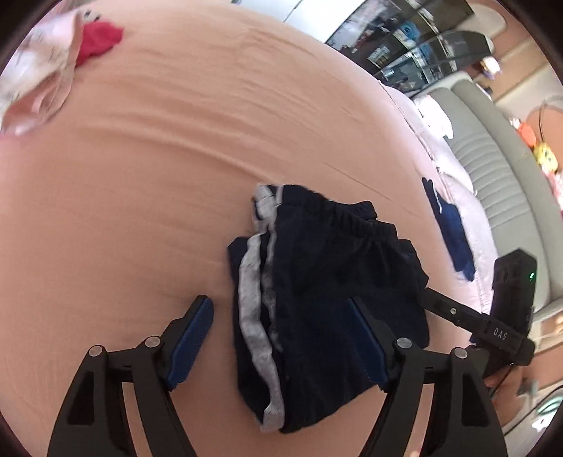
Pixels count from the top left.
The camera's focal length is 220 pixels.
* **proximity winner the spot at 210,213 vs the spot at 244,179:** The spot at 210,213.
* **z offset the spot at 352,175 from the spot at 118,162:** 0.153m.
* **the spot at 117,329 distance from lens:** 0.104m.
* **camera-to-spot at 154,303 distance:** 0.124m.
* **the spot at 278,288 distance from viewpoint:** 0.142m.
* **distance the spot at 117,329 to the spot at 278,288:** 0.115m.
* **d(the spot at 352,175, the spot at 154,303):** 0.290m.
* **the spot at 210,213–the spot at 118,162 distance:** 0.099m.
